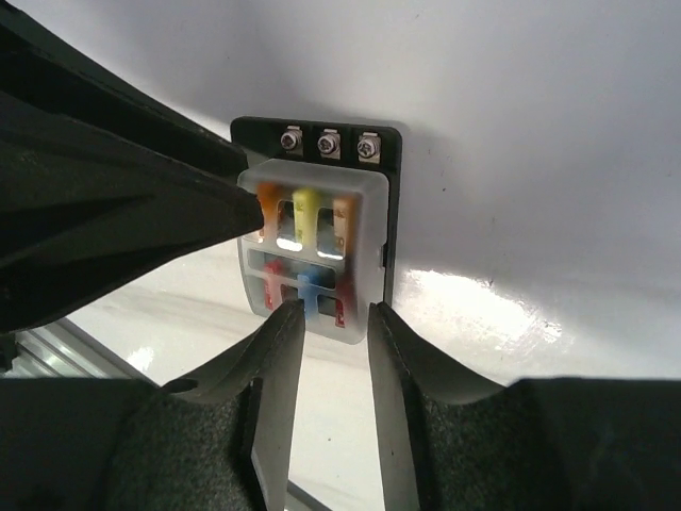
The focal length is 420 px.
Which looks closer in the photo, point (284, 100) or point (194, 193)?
point (194, 193)

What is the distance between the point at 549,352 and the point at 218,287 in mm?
152

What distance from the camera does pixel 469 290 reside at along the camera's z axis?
15.5 cm

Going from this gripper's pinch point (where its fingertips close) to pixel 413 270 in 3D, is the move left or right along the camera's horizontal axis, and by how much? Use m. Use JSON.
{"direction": "right", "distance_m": 0.033}

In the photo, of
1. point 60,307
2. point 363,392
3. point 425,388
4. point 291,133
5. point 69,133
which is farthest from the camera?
point 363,392

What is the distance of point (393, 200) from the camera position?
0.489 ft

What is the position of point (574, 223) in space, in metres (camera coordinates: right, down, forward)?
(0.073, -0.011, 0.131)

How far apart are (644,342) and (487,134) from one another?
0.284 ft

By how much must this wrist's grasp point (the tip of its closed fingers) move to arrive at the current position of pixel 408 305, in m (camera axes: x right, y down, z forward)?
(0.032, 0.001, 0.021)

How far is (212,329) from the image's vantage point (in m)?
0.229

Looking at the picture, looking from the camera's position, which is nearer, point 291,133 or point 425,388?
point 425,388

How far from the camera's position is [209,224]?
0.403 feet

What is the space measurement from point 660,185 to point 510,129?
0.145 ft

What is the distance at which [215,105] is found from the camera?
0.546ft

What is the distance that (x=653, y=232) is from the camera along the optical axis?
0.403 feet

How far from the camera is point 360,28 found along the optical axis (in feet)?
0.434

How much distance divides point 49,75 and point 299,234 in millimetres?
83

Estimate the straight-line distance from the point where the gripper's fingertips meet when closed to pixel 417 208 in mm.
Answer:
48

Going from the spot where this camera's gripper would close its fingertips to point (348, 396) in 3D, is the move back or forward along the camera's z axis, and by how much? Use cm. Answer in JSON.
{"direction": "forward", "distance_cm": 5.8}

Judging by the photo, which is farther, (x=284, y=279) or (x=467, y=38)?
(x=284, y=279)

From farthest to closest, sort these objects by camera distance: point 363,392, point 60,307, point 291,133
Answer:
1. point 363,392
2. point 291,133
3. point 60,307

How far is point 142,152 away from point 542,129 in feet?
0.370

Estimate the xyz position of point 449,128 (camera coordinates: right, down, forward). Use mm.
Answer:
(34, -42, 134)

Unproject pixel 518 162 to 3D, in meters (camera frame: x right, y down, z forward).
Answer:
(0.055, -0.030, 0.130)

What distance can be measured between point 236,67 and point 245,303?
108 mm

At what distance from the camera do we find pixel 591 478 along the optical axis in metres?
0.029

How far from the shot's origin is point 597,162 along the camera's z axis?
121 millimetres
